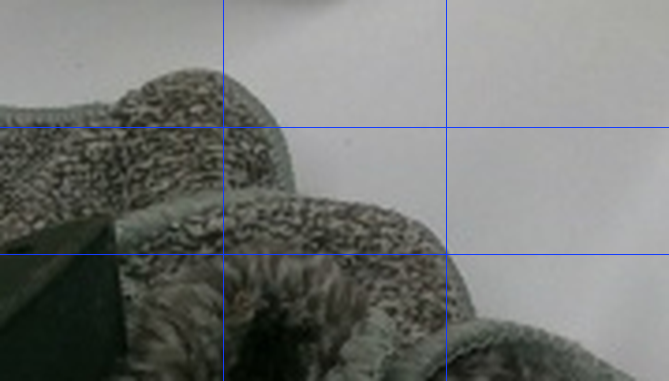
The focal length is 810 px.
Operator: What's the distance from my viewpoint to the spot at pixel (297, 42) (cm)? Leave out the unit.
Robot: 22.6
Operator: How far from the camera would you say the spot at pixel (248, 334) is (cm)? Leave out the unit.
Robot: 10.8
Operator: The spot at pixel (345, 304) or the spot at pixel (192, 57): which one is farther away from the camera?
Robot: spot at pixel (192, 57)
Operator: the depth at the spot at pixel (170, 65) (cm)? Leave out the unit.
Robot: 22.1
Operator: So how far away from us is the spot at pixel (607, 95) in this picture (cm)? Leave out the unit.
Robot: 21.5
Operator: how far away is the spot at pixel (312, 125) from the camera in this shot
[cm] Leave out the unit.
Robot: 21.0
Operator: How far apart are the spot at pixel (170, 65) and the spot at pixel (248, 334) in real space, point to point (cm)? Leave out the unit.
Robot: 12.8
